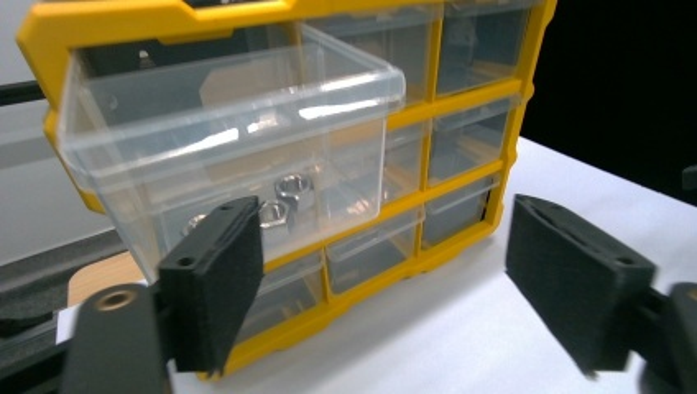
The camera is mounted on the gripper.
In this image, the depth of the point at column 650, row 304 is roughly 0.07 metres.
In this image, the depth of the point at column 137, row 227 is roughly 0.13 metres.
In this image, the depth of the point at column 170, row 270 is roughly 0.06 metres.
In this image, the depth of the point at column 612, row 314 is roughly 0.07 metres.
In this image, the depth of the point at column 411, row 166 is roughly 0.34 metres.
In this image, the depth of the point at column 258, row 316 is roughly 0.33 metres.
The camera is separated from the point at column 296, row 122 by 0.13 metres.
